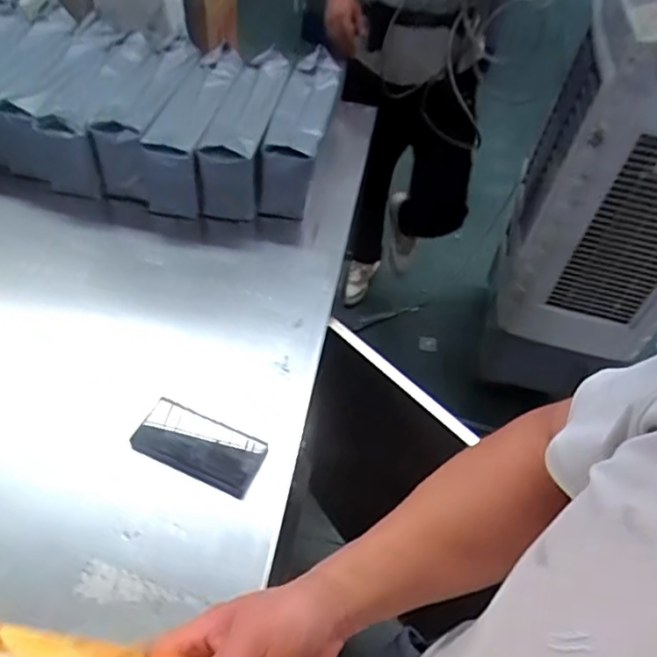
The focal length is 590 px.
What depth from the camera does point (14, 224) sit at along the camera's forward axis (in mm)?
1000

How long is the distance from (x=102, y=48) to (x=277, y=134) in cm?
47.1

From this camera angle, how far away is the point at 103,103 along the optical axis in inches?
41.09

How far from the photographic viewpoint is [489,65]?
190.1 cm

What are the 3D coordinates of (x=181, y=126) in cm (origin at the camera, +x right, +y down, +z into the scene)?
(-25.6, -35.3, 102.0)

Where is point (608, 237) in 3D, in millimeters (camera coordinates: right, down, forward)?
(685, -223, 1433)

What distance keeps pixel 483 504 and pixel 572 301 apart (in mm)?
1279

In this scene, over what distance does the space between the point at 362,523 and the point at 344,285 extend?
1.059 meters

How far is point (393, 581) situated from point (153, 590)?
319mm

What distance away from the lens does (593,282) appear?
4.990 feet

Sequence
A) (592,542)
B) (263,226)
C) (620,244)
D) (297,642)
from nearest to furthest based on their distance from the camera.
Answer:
1. (592,542)
2. (297,642)
3. (263,226)
4. (620,244)

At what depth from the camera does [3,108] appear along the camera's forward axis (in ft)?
3.282

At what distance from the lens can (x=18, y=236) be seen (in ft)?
3.251

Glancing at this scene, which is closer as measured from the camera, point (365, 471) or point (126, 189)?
point (126, 189)

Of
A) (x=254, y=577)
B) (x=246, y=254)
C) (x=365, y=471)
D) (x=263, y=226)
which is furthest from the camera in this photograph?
(x=365, y=471)

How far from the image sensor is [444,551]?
17.75 inches

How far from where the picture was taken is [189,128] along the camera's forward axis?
3.347 feet

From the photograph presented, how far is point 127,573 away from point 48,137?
0.721 metres

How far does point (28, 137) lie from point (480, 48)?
4.265ft

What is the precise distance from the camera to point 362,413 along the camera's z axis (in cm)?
116.9

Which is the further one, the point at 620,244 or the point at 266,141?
the point at 620,244

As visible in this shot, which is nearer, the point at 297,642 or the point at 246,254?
the point at 297,642

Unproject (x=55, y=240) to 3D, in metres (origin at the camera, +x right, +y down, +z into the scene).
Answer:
(-0.459, -0.149, 0.985)
